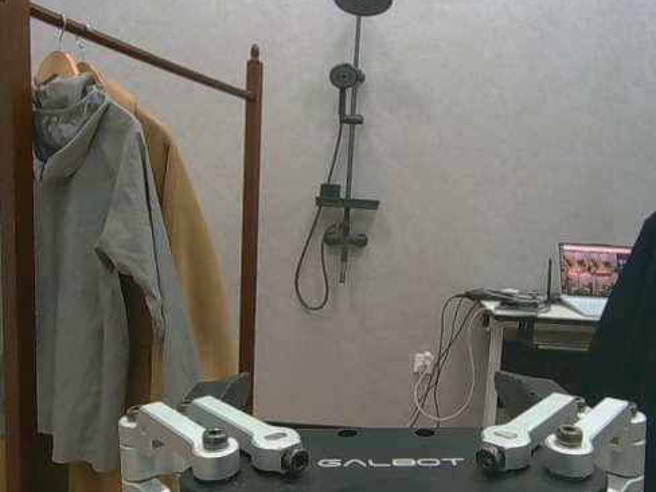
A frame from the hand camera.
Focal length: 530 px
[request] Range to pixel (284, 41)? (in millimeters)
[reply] 2343 mm
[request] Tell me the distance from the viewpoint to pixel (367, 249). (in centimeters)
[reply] 238.0 cm
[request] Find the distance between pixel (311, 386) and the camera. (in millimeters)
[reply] 2442 mm
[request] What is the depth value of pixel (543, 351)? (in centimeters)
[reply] 189.4 cm
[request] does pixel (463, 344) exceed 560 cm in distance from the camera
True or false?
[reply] false
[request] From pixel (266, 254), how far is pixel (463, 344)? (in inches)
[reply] 38.4 in
